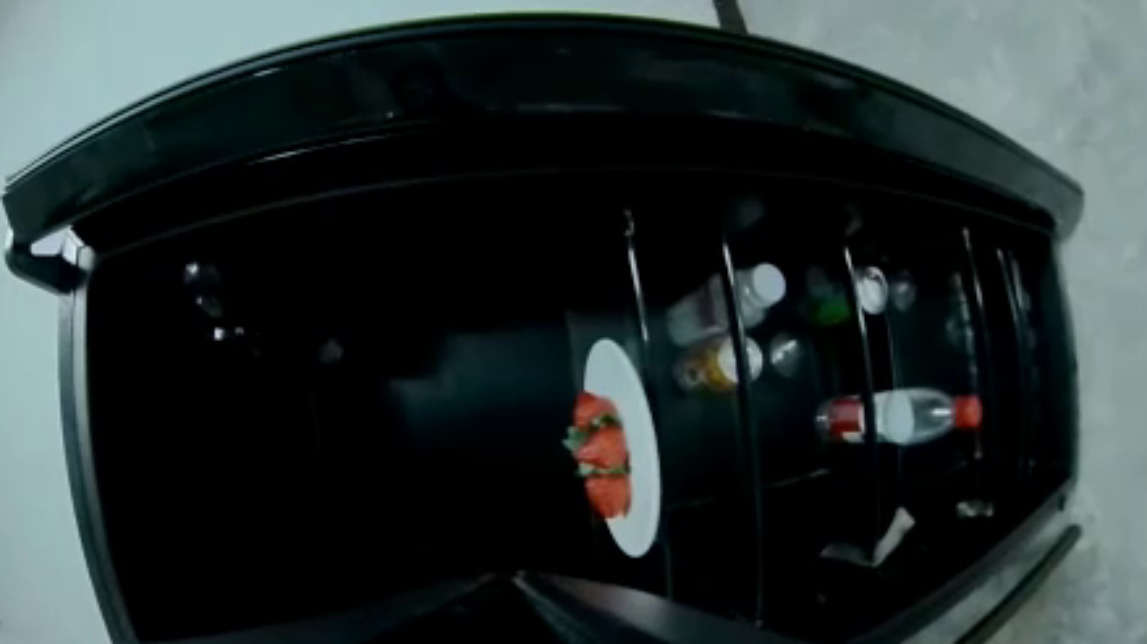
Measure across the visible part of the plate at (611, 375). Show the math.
Physical span ≈ 15.3 cm
Edge pixels: (609, 342), (644, 554)
Span in the image = √((644 - 609)² + (554 - 342)²) = 215 px
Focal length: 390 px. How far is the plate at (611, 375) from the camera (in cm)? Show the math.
Distance from the camera = focal length · physical span / span in the image = 390 · 15.3 / 215 = 27.8 cm
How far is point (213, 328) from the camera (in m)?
0.239
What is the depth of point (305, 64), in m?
0.135
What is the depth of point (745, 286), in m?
0.364
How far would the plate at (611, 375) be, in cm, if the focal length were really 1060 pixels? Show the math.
Distance from the camera = focal length · physical span / span in the image = 1060 · 15.3 / 215 = 75.4 cm
